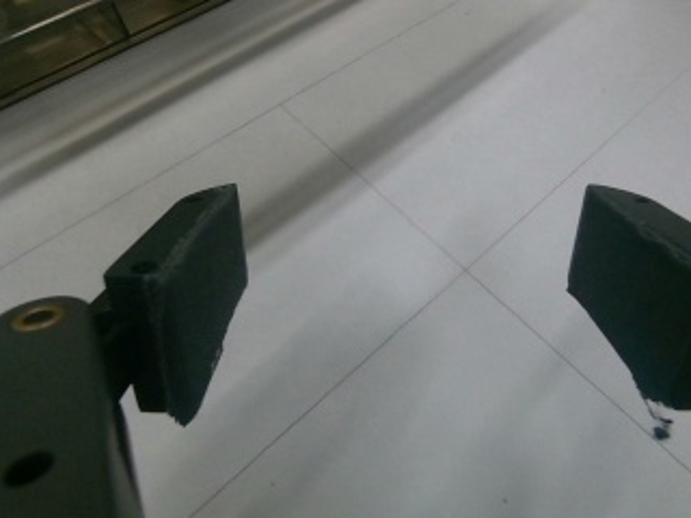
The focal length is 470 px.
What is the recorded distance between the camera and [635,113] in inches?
6.65

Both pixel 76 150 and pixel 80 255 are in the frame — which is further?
pixel 76 150

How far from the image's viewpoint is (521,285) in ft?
0.45

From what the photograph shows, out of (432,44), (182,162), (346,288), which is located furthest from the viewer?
(432,44)

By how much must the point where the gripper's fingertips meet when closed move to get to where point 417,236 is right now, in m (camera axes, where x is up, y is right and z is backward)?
(0.003, 0.010, -0.039)

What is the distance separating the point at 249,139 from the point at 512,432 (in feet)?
0.41

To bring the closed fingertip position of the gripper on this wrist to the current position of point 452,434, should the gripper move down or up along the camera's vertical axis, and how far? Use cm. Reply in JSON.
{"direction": "down", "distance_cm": 4.9}

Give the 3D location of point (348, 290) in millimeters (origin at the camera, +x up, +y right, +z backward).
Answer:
(-9, 1, -138)

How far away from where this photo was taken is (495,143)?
0.16m

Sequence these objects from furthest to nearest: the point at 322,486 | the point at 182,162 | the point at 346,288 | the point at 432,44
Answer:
the point at 432,44 → the point at 182,162 → the point at 346,288 → the point at 322,486

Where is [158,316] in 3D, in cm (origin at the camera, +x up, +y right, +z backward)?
(-0.9, -2.9, -7.5)

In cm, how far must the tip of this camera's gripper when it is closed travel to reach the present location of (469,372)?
4.5

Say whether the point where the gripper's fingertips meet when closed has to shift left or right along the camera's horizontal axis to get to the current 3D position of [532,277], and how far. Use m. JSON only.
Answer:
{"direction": "right", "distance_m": 0.044}

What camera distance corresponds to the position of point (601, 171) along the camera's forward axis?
15.6 centimetres

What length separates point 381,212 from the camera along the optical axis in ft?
0.49

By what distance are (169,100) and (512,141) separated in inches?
4.98

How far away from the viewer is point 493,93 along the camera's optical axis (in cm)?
17.6

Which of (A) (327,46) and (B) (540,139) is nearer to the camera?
(B) (540,139)

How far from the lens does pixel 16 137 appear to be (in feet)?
0.56

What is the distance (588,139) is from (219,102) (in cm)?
13.6

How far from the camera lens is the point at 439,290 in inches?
5.40

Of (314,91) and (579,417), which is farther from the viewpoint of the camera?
(314,91)

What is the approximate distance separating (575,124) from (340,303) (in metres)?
0.11

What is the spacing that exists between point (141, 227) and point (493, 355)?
113 mm

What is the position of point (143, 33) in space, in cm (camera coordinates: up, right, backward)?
(8.8, -7.8, -18.9)

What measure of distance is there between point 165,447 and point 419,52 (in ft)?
0.54

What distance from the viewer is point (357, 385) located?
0.12m
